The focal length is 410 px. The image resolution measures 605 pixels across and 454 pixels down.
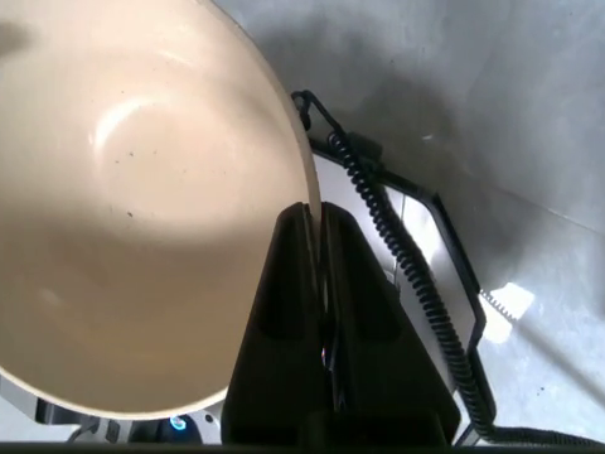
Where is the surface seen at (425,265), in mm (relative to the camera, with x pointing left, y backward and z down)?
(-128, -440, 40)

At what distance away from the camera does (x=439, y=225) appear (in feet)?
1.434

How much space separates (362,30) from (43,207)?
57.3 centimetres

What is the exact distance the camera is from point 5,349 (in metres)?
0.143

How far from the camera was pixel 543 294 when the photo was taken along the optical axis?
64.1 centimetres

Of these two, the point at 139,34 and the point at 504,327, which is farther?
the point at 504,327

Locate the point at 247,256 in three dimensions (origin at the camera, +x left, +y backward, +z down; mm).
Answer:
(21, -156, 11)

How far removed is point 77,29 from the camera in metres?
0.130

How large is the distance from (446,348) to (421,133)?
32.8 cm

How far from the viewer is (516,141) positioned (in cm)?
59.5

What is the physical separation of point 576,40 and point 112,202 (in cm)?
60.5

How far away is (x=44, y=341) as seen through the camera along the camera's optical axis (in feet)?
0.498

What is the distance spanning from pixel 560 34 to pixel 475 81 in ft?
0.353

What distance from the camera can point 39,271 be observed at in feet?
0.539

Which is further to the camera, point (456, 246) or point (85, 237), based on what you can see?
point (456, 246)

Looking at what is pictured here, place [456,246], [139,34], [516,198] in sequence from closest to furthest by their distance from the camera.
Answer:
[139,34], [456,246], [516,198]

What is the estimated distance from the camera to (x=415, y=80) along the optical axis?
617mm

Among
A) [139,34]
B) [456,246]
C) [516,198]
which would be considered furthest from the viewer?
[516,198]

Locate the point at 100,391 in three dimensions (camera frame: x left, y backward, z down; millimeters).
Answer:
(72, -144, 58)

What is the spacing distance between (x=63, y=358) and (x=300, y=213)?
10.9 centimetres

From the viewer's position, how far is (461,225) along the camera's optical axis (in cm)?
65.6

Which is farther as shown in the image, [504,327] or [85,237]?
[504,327]
